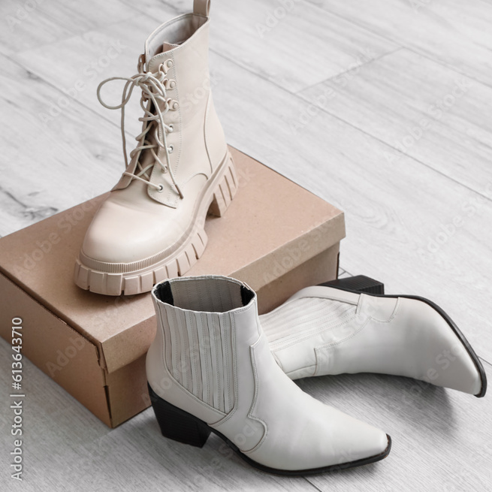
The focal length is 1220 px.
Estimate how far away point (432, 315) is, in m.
1.365
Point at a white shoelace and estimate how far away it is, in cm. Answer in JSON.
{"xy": [149, 119], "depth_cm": 130.5}
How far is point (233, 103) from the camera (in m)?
1.941
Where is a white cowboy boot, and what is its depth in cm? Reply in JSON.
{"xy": [242, 386], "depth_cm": 123.6}
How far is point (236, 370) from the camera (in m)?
1.227
